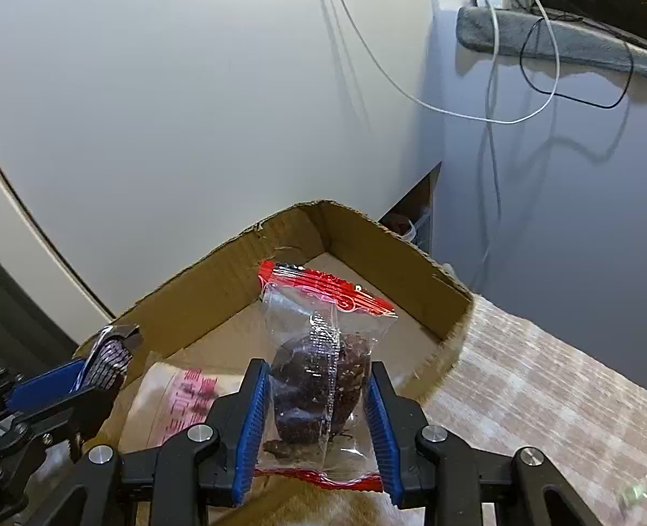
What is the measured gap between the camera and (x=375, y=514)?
0.153 metres

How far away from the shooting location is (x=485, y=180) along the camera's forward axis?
23.69 inches

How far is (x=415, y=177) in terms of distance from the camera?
23.10 inches

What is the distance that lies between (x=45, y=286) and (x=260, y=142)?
9.41 inches

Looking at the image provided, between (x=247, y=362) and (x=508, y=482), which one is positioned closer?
(x=508, y=482)

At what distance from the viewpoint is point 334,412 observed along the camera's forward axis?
0.100 m

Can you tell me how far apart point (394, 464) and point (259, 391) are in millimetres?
46

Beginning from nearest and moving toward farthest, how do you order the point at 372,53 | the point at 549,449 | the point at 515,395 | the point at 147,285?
1. the point at 549,449
2. the point at 515,395
3. the point at 147,285
4. the point at 372,53

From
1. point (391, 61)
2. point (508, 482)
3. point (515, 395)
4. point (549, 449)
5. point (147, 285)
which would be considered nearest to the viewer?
point (508, 482)

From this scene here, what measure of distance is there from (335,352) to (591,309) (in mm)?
731

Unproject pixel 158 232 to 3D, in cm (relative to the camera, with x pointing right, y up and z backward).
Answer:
(-14.6, 2.9, -27.0)

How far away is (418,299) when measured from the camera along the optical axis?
0.227 m

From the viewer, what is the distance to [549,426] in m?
0.164

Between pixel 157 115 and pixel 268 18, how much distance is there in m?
0.145

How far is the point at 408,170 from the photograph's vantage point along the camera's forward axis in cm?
55.6

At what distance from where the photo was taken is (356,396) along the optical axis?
0.101 metres

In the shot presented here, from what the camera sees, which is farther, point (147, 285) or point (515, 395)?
point (147, 285)

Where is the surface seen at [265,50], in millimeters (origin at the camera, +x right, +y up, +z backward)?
(-54, 206, -272)

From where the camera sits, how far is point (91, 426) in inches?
4.44

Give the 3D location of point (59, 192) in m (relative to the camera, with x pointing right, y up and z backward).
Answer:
(-0.195, 0.057, -0.187)

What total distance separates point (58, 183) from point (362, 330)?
0.777ft

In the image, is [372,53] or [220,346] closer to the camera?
[220,346]
